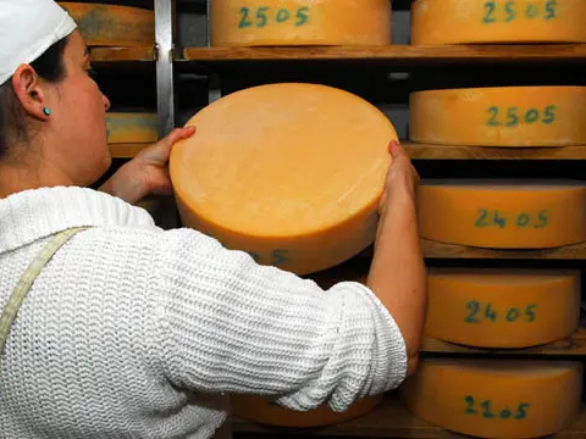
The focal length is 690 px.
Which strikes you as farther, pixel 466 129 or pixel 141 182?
pixel 466 129

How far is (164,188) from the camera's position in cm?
141

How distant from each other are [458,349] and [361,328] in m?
1.13

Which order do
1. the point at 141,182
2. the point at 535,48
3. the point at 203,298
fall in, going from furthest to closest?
the point at 535,48
the point at 141,182
the point at 203,298

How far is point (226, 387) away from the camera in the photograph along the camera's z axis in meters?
0.79

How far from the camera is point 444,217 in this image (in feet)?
5.98

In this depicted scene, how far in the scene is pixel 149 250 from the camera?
0.75 m

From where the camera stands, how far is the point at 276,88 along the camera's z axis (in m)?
1.50

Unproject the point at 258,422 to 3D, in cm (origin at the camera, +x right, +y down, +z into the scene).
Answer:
(-10, 57, 192)

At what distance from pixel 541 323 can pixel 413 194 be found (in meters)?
0.87

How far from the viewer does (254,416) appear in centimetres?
189

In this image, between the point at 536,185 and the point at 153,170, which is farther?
the point at 536,185

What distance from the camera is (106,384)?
0.77 meters

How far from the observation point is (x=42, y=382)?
77 centimetres

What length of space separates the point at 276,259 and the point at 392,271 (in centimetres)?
36

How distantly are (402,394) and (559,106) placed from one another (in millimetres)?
944

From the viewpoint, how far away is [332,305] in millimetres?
821

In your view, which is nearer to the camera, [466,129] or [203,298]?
[203,298]

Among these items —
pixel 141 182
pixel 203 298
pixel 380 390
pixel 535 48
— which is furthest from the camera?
pixel 535 48

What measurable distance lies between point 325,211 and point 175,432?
0.53 metres

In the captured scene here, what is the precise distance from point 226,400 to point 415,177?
55cm

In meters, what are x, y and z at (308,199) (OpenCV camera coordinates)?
(0.03, -0.04, 1.28)

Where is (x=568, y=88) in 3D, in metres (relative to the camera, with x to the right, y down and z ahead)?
(0.68, -0.33, 1.73)
